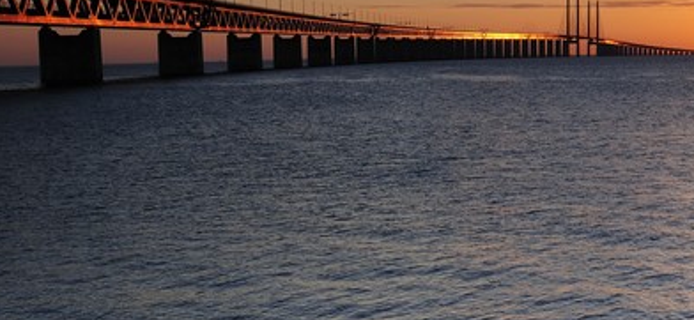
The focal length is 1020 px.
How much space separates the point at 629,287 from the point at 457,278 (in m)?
3.02

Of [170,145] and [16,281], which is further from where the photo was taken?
[170,145]

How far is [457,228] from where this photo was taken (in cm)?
2387

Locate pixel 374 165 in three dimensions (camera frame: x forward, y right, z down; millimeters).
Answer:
(39628, 1080, 210)

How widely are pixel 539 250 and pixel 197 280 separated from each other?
713cm

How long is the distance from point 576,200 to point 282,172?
12.8 metres

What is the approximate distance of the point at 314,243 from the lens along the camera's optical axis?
22.2m

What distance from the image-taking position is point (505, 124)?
63312 mm

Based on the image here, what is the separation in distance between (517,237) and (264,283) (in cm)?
691

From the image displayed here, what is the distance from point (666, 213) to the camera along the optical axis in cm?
2616

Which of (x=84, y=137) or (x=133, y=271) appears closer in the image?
(x=133, y=271)

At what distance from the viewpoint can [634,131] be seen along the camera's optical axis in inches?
2215

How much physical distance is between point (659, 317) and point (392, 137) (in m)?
39.2

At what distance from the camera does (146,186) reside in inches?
1343

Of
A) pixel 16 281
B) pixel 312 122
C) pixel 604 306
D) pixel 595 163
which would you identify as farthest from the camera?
pixel 312 122

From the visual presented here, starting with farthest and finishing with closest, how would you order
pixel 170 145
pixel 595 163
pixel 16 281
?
pixel 170 145 → pixel 595 163 → pixel 16 281

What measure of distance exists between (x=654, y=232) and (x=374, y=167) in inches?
669

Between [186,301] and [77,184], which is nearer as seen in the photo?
[186,301]

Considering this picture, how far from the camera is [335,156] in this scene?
4366cm

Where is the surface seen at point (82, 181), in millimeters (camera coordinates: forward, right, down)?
(35972, -9170, 748)

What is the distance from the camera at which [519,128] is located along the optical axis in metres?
60.2

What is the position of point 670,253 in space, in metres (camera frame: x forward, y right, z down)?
(20.48, 6.59, 1.91)

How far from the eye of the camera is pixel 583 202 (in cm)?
2843
